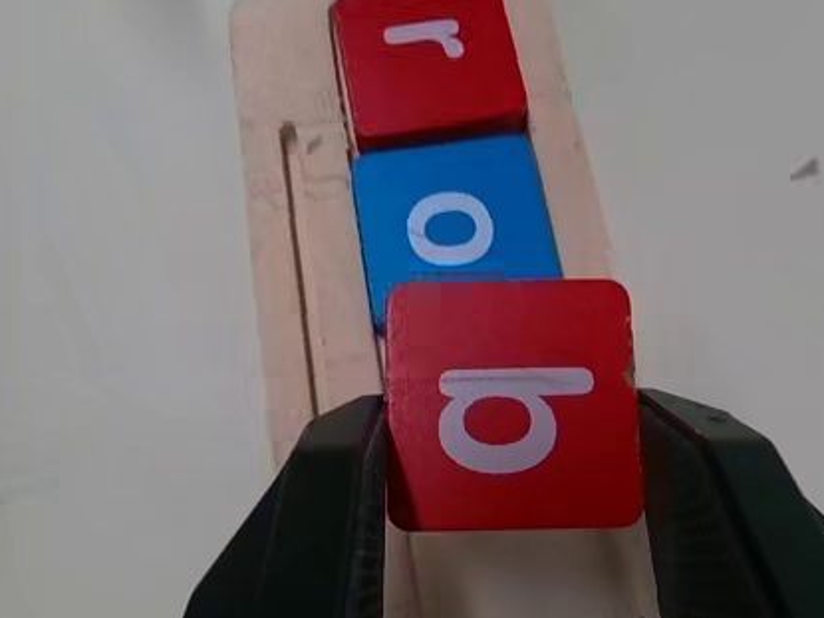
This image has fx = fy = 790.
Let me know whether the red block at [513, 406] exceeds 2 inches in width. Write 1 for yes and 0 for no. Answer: 0
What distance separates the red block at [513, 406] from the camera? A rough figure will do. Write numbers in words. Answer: four inches
